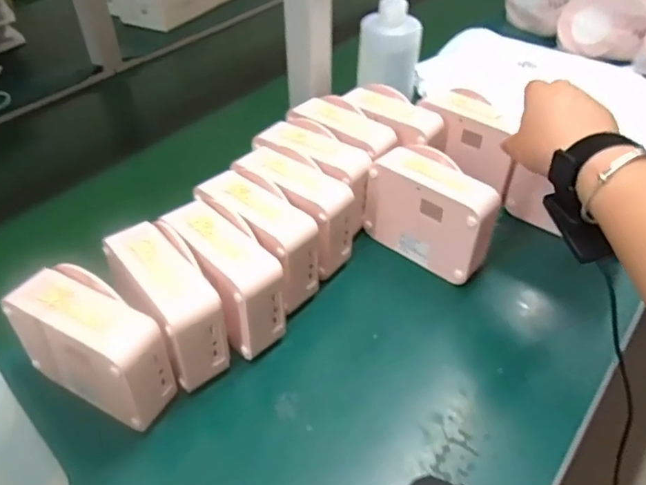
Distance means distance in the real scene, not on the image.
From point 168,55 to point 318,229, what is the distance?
0.708 meters

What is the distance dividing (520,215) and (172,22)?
0.759m

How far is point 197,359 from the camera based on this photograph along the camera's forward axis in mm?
439

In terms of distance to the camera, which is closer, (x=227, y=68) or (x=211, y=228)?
(x=211, y=228)

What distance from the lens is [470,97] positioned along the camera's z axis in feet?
2.075

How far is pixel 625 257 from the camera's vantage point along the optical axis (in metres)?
0.388

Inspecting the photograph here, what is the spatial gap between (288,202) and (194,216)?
0.282ft

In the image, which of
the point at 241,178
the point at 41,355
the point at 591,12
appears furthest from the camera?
the point at 591,12

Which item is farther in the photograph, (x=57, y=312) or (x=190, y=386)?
(x=190, y=386)

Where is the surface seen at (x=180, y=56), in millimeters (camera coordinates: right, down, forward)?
(-279, -364, 1068)

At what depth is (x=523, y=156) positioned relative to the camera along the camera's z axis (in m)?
0.472

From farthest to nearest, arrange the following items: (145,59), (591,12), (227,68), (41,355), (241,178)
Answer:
(227,68), (145,59), (591,12), (241,178), (41,355)

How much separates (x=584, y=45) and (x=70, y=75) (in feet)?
2.805

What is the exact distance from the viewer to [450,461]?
421 millimetres

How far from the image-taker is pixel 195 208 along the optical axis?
1.587 feet

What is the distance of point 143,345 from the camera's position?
0.402m

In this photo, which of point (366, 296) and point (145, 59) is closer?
point (366, 296)

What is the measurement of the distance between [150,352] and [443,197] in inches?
11.43

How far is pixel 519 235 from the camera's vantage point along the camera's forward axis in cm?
61.1

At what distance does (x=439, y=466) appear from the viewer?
0.419 m

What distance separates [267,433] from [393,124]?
347mm

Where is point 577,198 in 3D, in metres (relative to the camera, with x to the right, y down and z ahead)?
(0.192, -0.033, 0.418)

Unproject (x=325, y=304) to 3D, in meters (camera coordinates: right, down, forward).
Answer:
(0.002, 0.061, 0.536)
